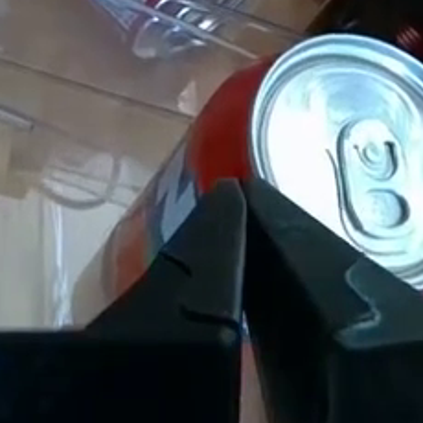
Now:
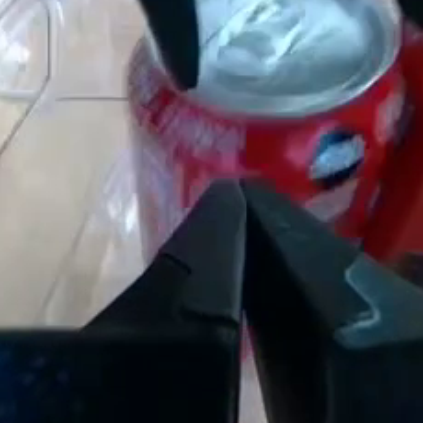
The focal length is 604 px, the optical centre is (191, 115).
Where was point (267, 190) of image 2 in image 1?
on the gripper
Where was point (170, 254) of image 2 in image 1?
on the gripper
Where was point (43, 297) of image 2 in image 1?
out of view
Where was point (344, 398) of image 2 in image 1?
on the gripper
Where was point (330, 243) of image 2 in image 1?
on the gripper
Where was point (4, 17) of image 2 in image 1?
out of view
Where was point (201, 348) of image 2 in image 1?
on the gripper
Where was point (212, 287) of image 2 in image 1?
on the gripper
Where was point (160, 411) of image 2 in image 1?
on the gripper
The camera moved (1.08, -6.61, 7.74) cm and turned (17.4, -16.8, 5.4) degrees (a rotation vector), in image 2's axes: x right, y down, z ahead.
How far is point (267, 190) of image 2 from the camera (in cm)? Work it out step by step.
Match in image 1: it moves with the camera, so can't triangulate
Depth: about 9.9 cm
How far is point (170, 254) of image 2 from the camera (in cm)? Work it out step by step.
Match in image 1: it moves with the camera, so can't triangulate
Depth: about 7.5 cm
